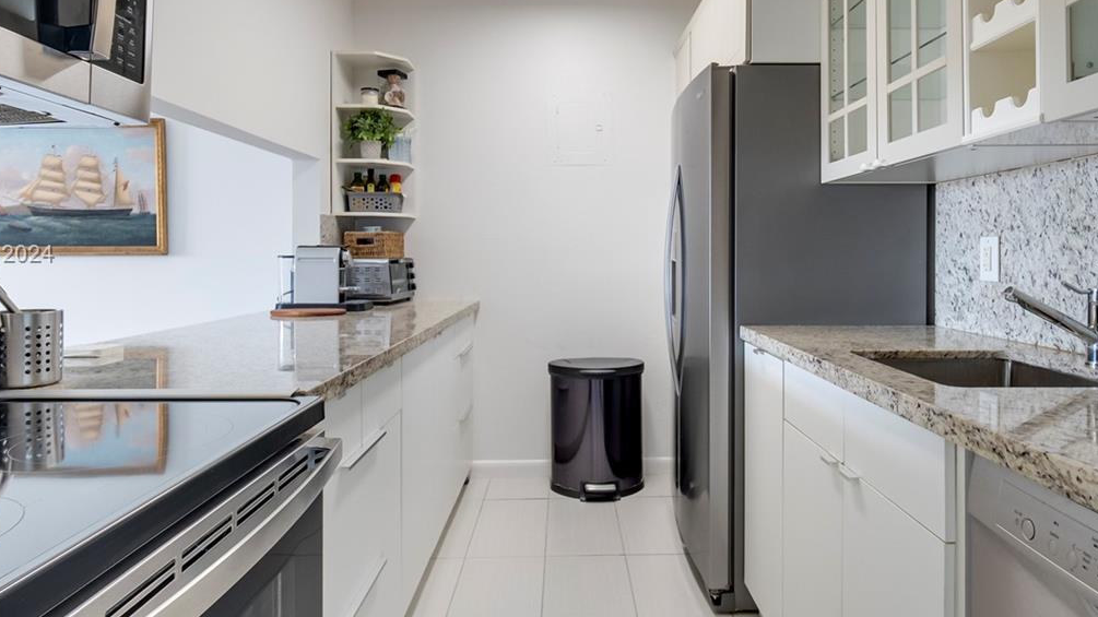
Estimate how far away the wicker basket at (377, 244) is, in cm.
345.8
